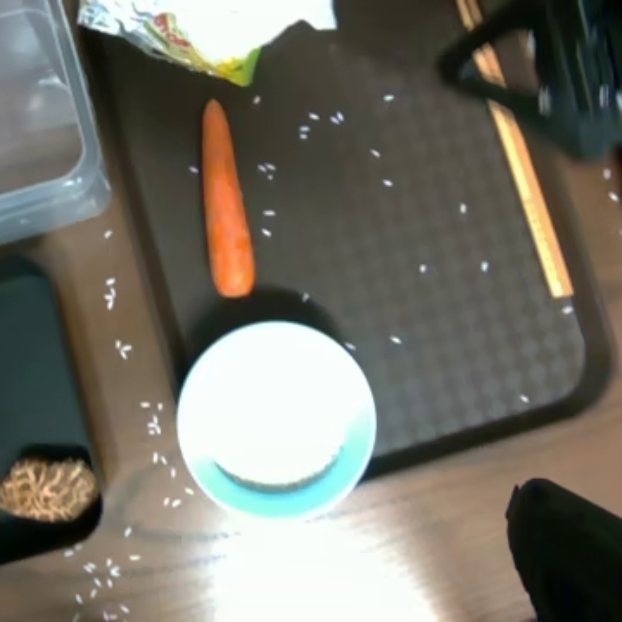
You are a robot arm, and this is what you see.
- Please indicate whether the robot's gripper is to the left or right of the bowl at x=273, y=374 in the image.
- Left
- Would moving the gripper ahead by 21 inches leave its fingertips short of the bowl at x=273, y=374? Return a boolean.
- False
